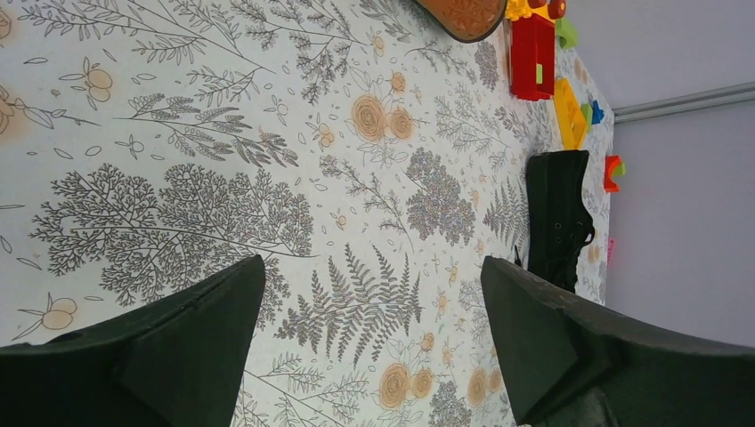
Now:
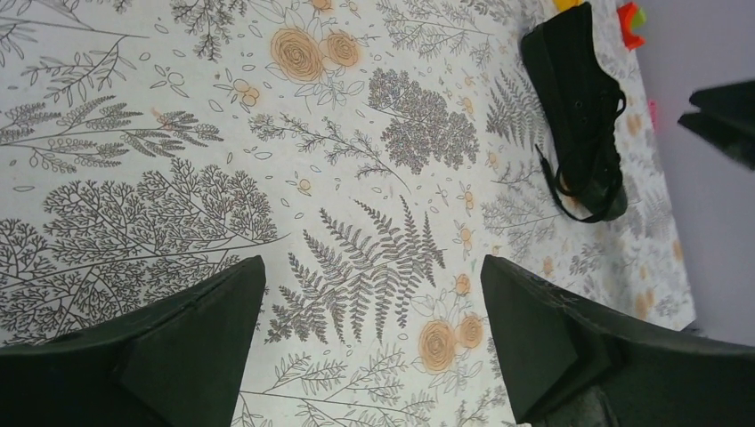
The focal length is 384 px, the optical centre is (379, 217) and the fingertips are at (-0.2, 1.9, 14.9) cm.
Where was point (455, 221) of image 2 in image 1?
[438, 287]
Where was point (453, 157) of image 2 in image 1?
[453, 235]
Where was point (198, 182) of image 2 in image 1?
[271, 193]
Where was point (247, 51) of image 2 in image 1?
[336, 104]
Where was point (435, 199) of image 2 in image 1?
[429, 265]
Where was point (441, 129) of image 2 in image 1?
[450, 209]
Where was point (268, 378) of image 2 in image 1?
[266, 366]
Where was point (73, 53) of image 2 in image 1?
[223, 70]
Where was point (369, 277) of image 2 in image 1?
[363, 310]
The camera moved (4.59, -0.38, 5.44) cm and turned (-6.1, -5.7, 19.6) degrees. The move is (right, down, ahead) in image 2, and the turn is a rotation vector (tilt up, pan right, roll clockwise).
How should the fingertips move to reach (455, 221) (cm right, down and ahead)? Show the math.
In image 1: (438, 287)
Lens distortion: small
Corrected for the turn = (438, 287) rotated by (6.1, 5.7, -19.6) degrees = (490, 217)
Disparity in x = 490 - 455 = 35 px
Pixels from centre = 490 - 379 = 111 px
Depth = (focal length * move right - pixels from centre * move ahead) / disparity = (384 * 4.59 - 111 * 5.44) / 35 = (1762.56 - 603.84) / 35 = 1158.72 / 35 = 33.1 cm
Right of the camera = (x - centre x) * depth / focal length = (455 - 379) * 33.1 / 384 = 6.6 cm
Down from the camera = (y - centre y) * depth / focal length = (221 - 217) * 33.1 / 384 = 0.3 cm
From the fingertips = (right, down, depth) - fingertips = (6.6, 0.3, 33.1) - (-0.2, 1.9, 14.9) = (6.8, -1.6, 18.2) cm
Would closing now pinch that exact spot? no
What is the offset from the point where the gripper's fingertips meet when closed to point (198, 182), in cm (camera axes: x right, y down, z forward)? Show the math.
In image 1: (271, 193)
Lens distortion: small
Corrected for the turn = (271, 193) rotated by (6.1, 5.7, -19.6) degrees = (301, 184)
Disparity in x = 301 - 198 = 103 px
Pixels from centre = 301 - 379 = -78 px
Depth = (focal length * move right - pixels from centre * move ahead) / disparity = (384 * 4.59 - (-78) * 5.44) / 103 = (1762.56 - (-424.32)) / 103 = 2186.88 / 103 = 21.2 cm
Right of the camera = (x - centre x) * depth / focal length = (198 - 379) * 21.2 / 384 = -10.0 cm
Down from the camera = (y - centre y) * depth / focal length = (182 - 217) * 21.2 / 384 = -1.9 cm
From the fingertips = (right, down, depth) - fingertips = (-10.0, -1.9, 21.2) - (-0.2, 1.9, 14.9) = (-9.8, -3.8, 6.3) cm
Would closing now pinch that exact spot? no
